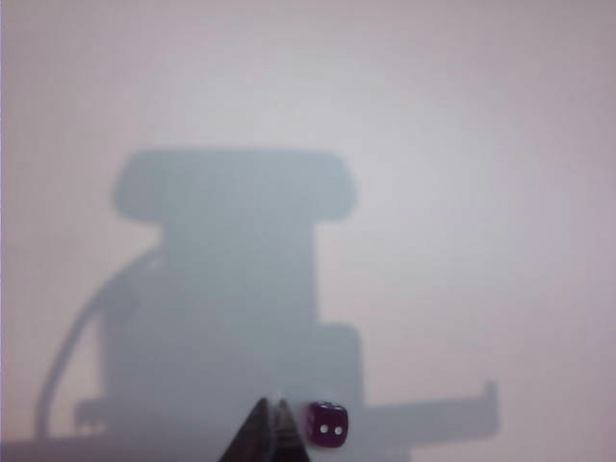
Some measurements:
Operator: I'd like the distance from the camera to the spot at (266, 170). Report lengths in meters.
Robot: 0.166 meters
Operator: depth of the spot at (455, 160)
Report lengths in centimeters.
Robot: 18.3 centimeters
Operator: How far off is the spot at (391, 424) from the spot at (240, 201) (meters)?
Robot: 0.101 meters
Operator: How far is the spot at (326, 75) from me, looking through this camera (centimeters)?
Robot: 17.6 centimeters
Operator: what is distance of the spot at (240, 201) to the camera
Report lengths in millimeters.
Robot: 163 millimeters
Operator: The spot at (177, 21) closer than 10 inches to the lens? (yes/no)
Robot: yes
